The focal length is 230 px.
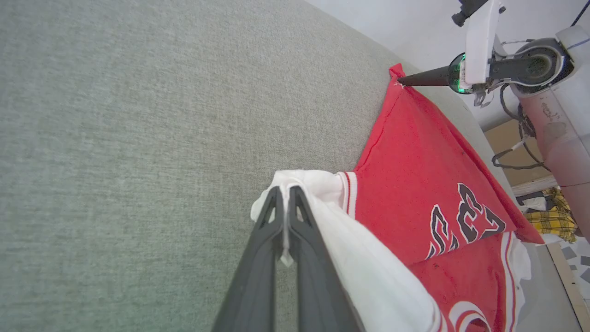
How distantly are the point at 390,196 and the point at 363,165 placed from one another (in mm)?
36

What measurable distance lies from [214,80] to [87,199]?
99mm

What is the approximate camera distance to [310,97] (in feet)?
0.647

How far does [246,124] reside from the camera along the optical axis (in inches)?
6.00

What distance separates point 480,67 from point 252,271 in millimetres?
307

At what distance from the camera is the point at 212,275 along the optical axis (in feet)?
0.374

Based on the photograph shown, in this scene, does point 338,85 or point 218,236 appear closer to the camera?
point 218,236

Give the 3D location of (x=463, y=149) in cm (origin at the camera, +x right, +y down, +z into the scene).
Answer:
(25.1, -1.6, 33.1)

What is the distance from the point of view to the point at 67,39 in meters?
0.119

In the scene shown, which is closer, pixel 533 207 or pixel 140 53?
pixel 140 53

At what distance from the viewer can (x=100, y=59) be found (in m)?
0.123

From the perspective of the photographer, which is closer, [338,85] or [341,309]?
[341,309]

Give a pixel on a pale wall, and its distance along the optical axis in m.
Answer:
(391,19), 0.511 m

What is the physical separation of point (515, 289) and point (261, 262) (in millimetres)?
362

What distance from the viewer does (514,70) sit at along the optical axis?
9.07 inches

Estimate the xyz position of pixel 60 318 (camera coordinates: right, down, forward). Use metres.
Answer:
(-0.092, 0.063, 0.083)

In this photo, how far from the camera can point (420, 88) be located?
1.165ft

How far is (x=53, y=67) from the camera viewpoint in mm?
110
